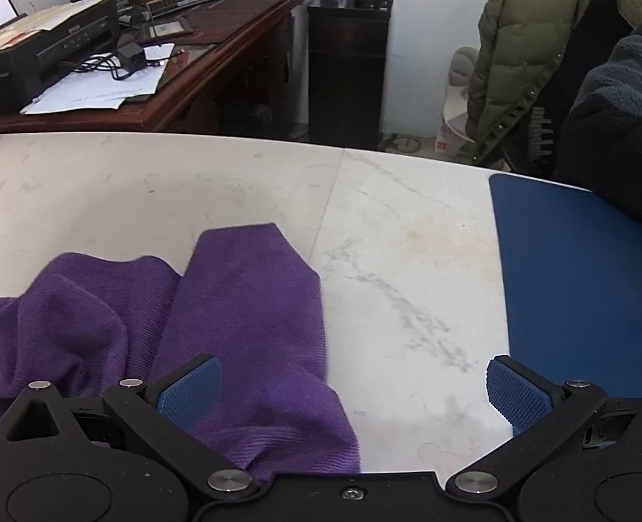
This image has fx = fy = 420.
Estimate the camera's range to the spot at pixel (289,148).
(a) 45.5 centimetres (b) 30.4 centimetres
(a) 45.5 centimetres
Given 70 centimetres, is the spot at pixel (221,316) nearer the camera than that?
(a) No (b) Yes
(b) Yes
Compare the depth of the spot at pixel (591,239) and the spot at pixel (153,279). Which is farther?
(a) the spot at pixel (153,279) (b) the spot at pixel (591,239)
(b) the spot at pixel (591,239)
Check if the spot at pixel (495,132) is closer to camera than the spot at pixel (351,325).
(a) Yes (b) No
(b) No
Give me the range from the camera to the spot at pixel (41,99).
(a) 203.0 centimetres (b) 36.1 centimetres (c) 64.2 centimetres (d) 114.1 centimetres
(c) 64.2 centimetres
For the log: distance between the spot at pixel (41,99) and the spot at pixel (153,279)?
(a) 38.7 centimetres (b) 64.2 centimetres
(b) 64.2 centimetres
